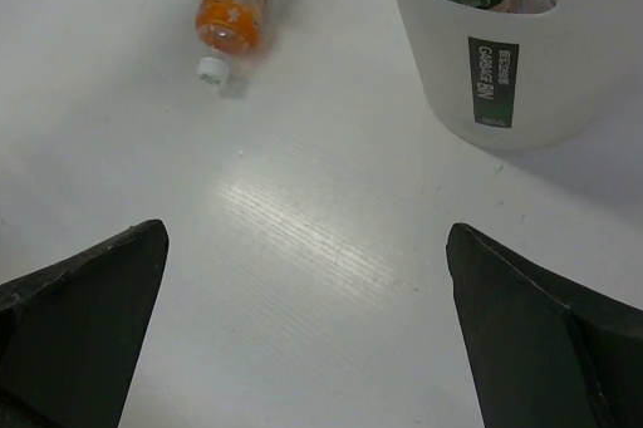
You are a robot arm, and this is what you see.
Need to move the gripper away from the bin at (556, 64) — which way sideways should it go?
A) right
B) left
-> B
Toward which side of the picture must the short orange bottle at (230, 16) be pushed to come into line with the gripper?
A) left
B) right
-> B
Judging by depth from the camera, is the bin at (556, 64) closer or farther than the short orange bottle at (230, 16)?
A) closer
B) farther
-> A
